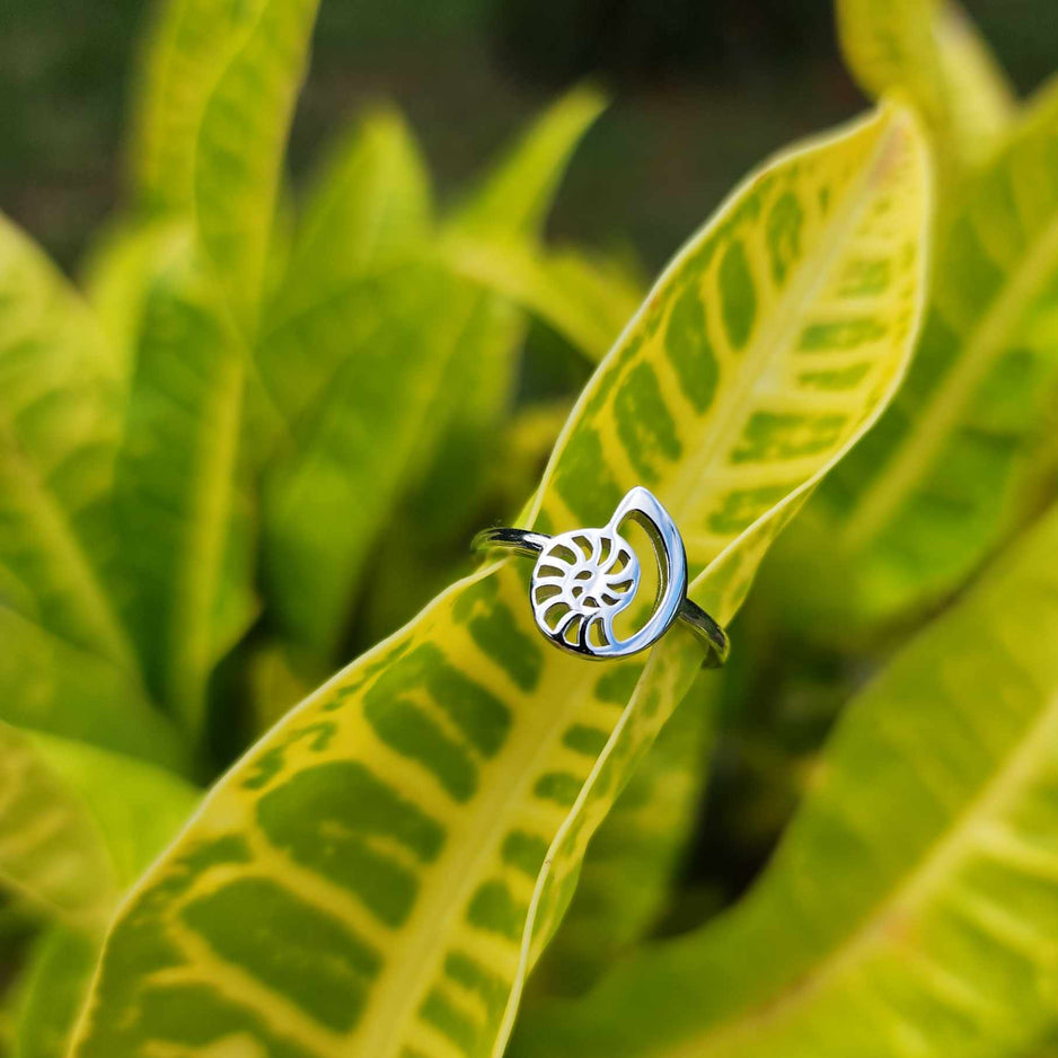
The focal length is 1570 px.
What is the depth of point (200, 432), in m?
0.168
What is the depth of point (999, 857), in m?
0.139
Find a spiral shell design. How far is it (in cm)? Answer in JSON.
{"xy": [583, 585], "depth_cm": 10.8}
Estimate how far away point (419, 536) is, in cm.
19.9
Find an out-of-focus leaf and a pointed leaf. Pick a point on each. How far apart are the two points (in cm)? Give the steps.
Out-of-focus leaf: pixel (393, 396), depth ≈ 16.5 cm
Pointed leaf: pixel (184, 485), depth ≈ 16.9 cm
Difference in the image plane ≈ 2.5 cm
Depth difference = 16.9 − 16.5 = 0.4 cm
Distance = √(difference in the image plane² + depth difference²) = √(2.5² + 0.4²) = 2.5 cm
